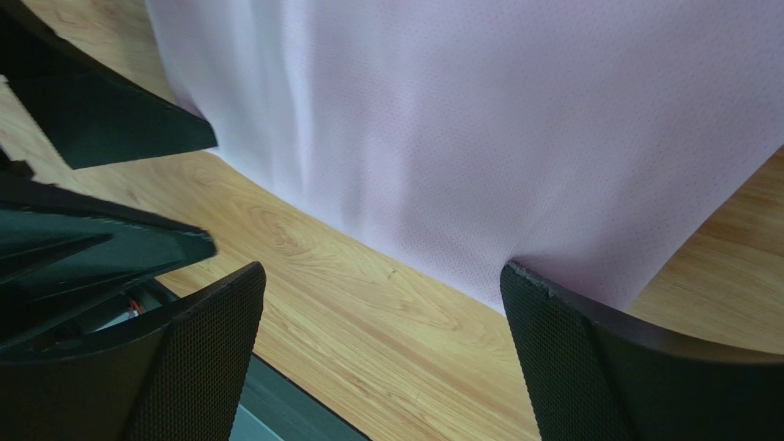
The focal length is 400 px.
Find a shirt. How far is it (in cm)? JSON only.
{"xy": [516, 138], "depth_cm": 12.3}
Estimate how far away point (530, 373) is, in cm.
12.3
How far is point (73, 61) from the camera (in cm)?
17.8
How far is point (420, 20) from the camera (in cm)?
12.1
